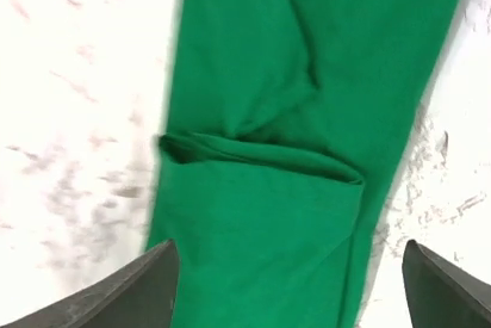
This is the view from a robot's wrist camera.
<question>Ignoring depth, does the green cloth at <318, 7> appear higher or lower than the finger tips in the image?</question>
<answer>higher</answer>
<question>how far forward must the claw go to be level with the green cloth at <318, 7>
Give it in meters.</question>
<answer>0.177 m</answer>
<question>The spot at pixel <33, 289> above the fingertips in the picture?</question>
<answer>no</answer>
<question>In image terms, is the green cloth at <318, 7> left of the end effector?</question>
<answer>no</answer>
